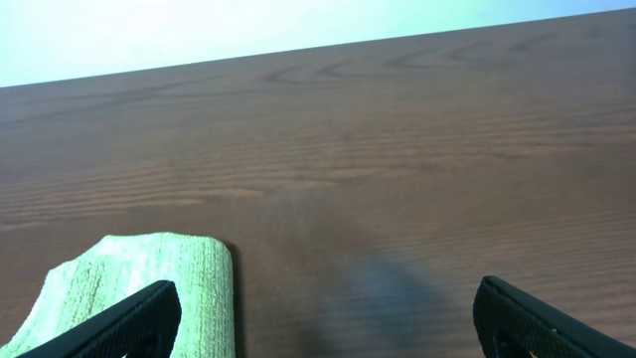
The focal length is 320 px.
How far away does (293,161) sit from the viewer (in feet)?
1.168

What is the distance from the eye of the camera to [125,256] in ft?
0.779

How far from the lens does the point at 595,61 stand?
1.515 ft

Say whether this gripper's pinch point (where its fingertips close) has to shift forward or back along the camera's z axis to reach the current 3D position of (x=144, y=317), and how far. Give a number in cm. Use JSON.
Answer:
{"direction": "back", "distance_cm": 1.8}

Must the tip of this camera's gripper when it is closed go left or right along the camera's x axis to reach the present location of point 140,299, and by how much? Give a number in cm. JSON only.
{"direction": "left", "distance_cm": 4.4}

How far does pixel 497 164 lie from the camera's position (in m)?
0.327

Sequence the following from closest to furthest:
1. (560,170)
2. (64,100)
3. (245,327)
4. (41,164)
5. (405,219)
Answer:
(245,327) → (405,219) → (560,170) → (41,164) → (64,100)

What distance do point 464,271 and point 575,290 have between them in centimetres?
7.5

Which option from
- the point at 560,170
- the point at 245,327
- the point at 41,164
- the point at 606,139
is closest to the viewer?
the point at 245,327

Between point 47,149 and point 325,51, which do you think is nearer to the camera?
point 47,149

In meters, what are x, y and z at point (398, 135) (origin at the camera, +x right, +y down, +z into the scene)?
(0.091, -0.051, 0.375)

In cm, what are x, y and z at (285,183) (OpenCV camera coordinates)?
(-3.6, 0.4, 33.2)

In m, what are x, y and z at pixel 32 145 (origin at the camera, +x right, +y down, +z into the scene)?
(-0.383, -0.045, 0.424)

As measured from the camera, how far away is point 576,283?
0.231m

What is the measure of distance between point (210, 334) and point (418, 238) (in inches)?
6.84

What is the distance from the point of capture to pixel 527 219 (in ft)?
0.902

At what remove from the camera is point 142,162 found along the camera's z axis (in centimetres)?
37.7

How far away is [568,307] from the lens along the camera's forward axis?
219 millimetres

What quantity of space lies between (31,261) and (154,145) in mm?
171

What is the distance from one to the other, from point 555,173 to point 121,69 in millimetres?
672

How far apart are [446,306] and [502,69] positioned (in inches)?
15.38

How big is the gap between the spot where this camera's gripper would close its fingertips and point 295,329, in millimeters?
148

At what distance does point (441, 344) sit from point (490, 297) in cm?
14.9

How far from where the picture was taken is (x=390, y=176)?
0.327m

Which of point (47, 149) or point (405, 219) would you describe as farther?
point (47, 149)

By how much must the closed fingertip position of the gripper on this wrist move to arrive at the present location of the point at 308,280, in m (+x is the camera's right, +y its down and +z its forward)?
(-0.009, 0.045, 0.156)

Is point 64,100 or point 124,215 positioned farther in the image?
point 64,100
